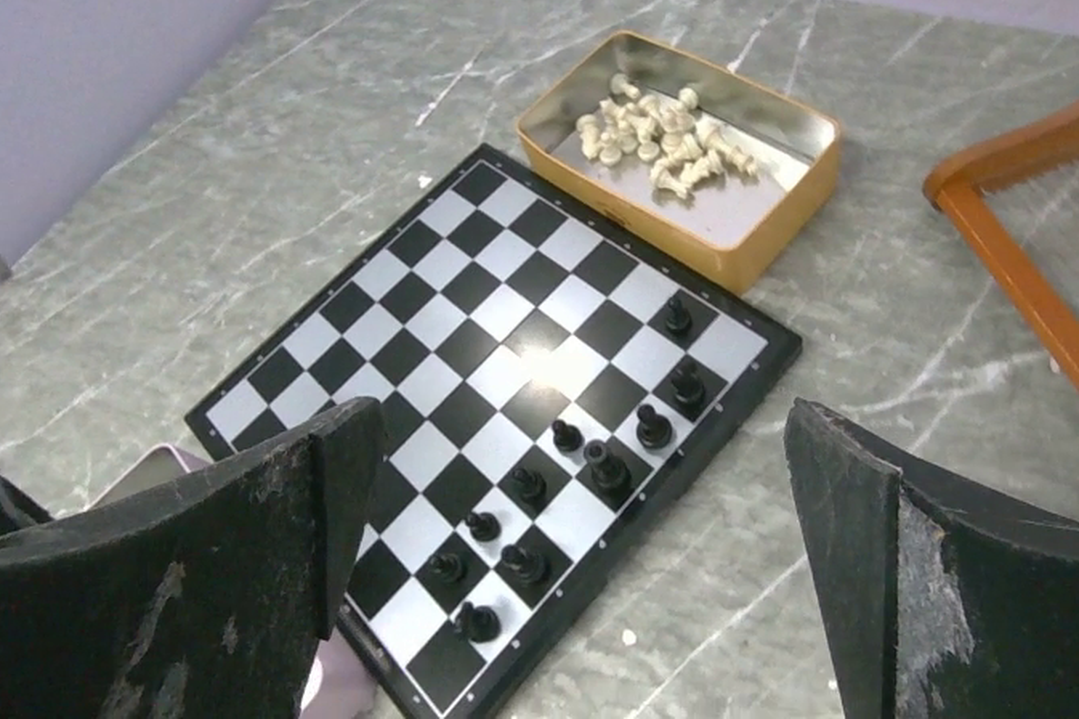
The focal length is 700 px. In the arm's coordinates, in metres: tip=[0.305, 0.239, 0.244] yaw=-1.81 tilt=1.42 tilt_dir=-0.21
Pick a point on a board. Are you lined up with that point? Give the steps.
Board: at (491, 318)
Where the gripper would land if it went straight down: (694, 608)
Offset right in the picture ~ -0.115 m
Offset up in the picture ~ 0.173 m
Picture right, in the arm's axes = (cos(yaw), sin(yaw)) = (cos(-1.81), sin(-1.81)) = (-0.237, -0.972)
Picture up, in the arm's axes = (-sin(yaw), cos(yaw)) = (0.972, -0.237)
Move = offset right * picture right + offset up * picture up = -0.115 * (-0.237, -0.972) + 0.173 * (0.972, -0.237) = (0.195, 0.071) m
Goal = tip + move = (0.305, 0.239) + (0.195, 0.071) = (0.500, 0.310) m
Length of the move = sqrt(0.195**2 + 0.071**2) = 0.208 m
Lined up (within 0.02 m)? 0.208 >= 0.02, so no
